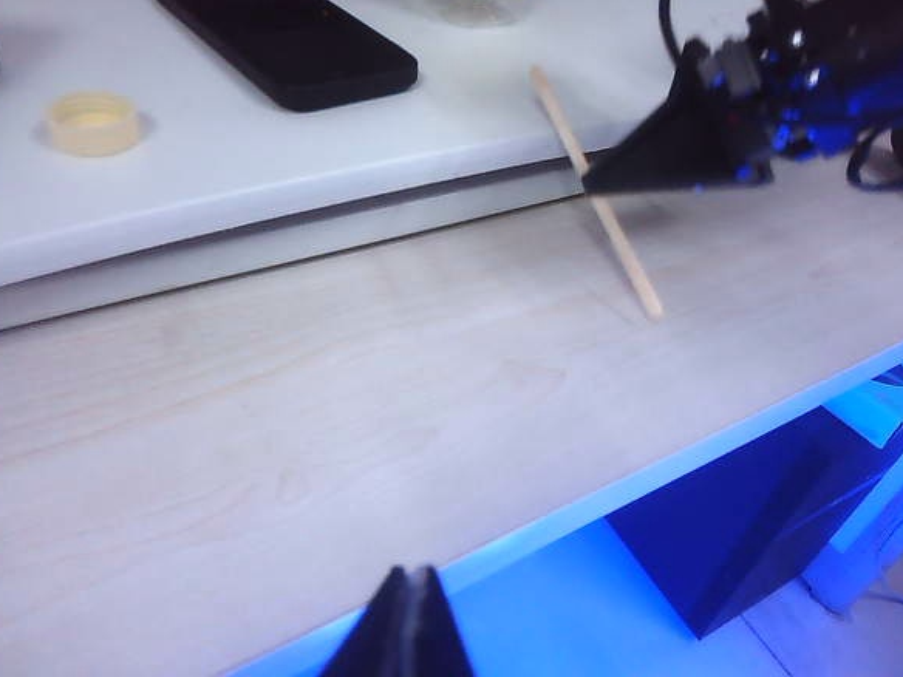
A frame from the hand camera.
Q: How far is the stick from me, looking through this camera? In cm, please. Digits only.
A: 36.3
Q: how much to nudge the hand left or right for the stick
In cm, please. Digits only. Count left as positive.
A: -8.8
